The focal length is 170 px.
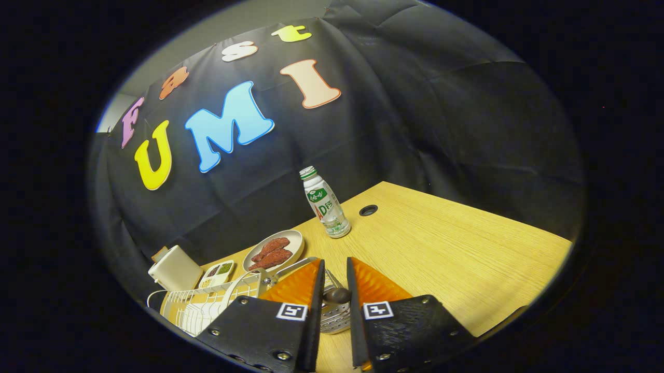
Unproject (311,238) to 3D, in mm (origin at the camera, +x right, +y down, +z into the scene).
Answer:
(-69, 139, 443)

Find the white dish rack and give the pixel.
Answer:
[207, 305]

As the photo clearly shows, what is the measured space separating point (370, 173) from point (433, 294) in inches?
21.68

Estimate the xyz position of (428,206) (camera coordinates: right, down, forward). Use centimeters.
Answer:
(20.7, 3.5, 34.5)

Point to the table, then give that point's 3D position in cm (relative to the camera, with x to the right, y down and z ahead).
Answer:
(456, 259), at (16.9, 10.7, 17.8)

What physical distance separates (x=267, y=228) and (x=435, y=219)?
548 mm

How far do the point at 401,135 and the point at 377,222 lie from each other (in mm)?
472

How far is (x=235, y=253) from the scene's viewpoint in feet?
1.747

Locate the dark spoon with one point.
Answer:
(337, 296)

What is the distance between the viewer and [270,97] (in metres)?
0.499

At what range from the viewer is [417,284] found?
0.584ft

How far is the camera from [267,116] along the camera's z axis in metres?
0.515

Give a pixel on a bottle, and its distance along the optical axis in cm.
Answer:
(325, 203), 34.7 cm

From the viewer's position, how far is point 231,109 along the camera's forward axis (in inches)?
18.54

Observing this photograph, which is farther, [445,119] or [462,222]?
[445,119]

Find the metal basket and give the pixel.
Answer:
(334, 318)

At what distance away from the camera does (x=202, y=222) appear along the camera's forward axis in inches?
20.15

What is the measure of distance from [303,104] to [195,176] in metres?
0.515

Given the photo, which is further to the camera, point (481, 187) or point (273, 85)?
point (273, 85)

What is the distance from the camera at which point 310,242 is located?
1.378 feet

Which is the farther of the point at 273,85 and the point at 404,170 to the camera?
the point at 404,170

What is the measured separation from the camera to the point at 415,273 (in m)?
0.197
